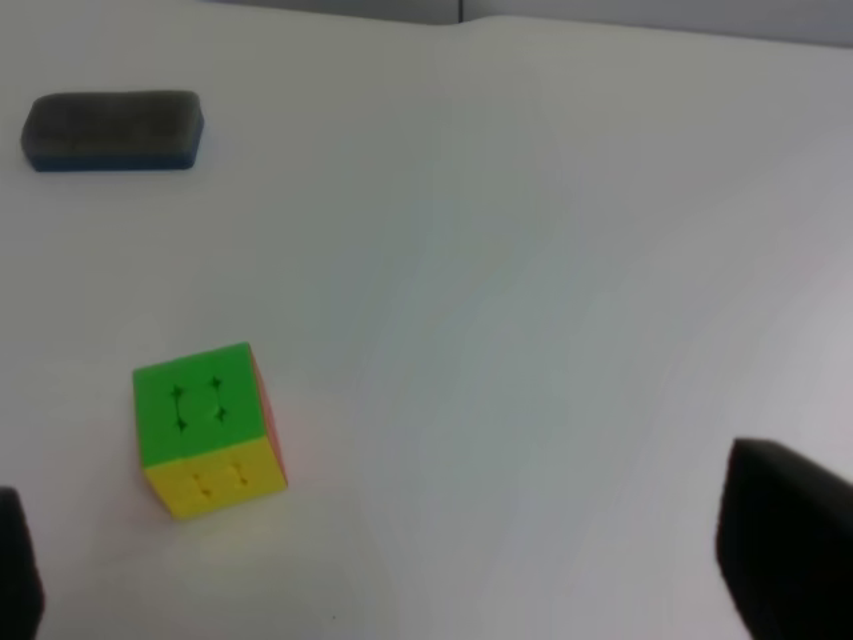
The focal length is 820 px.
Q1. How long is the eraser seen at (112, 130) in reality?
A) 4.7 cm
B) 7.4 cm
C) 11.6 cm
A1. C)

